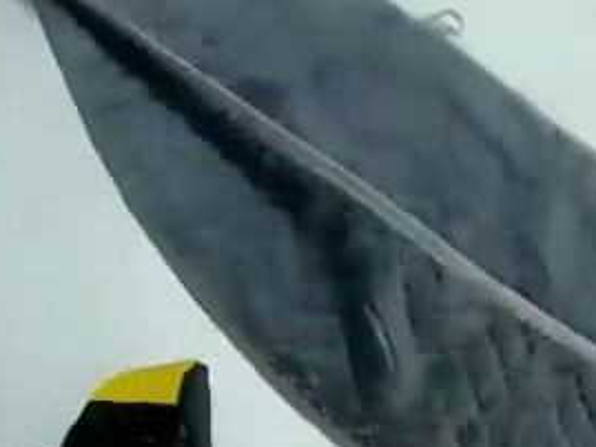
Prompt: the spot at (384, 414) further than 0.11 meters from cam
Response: yes

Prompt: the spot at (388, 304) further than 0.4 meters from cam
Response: no

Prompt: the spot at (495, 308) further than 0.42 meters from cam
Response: no

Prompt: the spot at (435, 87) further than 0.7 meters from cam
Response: no

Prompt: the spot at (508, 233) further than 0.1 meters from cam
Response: yes

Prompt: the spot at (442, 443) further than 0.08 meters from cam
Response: yes

